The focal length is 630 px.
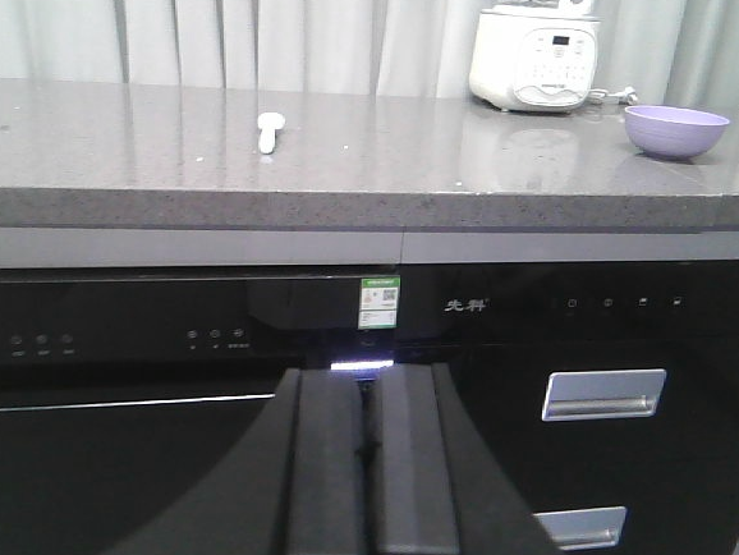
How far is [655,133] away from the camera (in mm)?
849

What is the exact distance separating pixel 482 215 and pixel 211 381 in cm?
35.9

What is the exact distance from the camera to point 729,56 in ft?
4.496

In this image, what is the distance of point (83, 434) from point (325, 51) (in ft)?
2.738

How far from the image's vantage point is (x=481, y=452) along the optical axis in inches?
3.64

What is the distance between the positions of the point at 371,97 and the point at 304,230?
0.620 metres

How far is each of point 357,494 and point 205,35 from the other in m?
1.211

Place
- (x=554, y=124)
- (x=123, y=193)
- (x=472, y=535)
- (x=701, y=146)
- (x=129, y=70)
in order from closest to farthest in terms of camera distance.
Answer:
(x=472, y=535), (x=123, y=193), (x=701, y=146), (x=554, y=124), (x=129, y=70)

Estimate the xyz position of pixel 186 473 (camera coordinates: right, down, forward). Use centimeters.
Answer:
(-21.1, 22.5, 73.9)

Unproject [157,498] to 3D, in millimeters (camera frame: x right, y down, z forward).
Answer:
(-244, 254, 745)

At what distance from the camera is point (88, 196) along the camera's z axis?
622 millimetres

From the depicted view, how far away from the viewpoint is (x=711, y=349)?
0.850 metres

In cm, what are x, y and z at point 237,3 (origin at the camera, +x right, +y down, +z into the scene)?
(-24.2, -50.3, 114.2)

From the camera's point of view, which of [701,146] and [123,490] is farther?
[701,146]

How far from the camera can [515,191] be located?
0.701 meters

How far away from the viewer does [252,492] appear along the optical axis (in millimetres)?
79

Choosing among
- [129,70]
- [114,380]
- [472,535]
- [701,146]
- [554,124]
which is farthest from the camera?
[129,70]

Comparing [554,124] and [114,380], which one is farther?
[554,124]

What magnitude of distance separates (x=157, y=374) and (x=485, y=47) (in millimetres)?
819

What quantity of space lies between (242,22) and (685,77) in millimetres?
935

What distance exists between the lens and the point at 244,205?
25.67 inches

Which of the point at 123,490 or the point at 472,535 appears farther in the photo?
the point at 123,490

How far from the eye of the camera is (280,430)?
9.5cm
